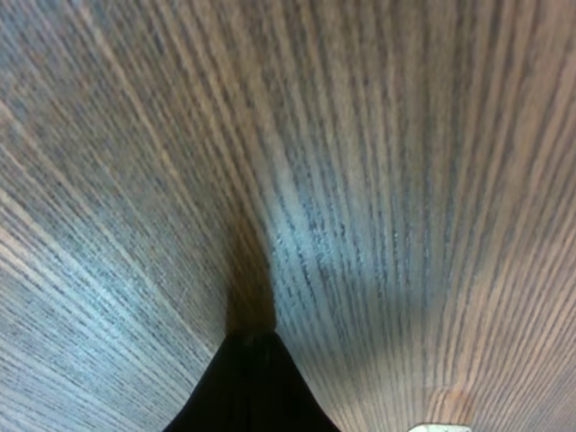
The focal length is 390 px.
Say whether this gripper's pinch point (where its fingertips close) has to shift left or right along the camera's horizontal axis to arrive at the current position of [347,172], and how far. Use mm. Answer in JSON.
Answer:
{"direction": "right", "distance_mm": 19}

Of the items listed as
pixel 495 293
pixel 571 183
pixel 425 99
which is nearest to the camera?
pixel 425 99

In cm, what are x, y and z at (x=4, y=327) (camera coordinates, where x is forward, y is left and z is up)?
(7.7, 6.0, -2.4)

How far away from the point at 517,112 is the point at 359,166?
1.09 inches

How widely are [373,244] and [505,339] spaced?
2.78 inches

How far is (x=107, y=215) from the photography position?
64mm

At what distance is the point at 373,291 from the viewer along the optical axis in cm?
9.4

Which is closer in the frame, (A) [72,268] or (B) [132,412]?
(A) [72,268]

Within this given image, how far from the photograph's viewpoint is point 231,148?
0.200ft

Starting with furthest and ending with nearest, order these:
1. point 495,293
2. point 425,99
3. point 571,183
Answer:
1. point 495,293
2. point 571,183
3. point 425,99

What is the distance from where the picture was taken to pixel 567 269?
10.4 cm

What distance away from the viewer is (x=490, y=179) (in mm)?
77

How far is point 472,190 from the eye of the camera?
0.257 feet

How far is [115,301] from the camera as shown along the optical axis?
7.9 cm

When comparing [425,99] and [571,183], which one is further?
[571,183]

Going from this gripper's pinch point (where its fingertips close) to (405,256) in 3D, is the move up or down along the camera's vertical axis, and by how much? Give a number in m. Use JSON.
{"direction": "up", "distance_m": 0.025}

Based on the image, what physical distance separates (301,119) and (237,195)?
0.017 meters

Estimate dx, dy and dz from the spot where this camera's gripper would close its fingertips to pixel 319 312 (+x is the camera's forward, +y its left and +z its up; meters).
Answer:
(0.000, -0.017, 0.011)

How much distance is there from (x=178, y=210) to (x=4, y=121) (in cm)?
2.9

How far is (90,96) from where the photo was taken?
0.168 ft

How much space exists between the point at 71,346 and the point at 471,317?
10.3cm

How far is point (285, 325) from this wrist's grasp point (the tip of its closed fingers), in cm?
1.1

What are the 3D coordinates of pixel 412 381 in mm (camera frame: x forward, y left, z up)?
(132, -41, -55)

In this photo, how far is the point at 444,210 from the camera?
0.080 meters

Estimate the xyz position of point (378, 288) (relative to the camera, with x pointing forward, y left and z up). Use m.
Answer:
(0.093, -0.021, -0.017)

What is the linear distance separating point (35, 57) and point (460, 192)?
74 millimetres

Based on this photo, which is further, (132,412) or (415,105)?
(132,412)
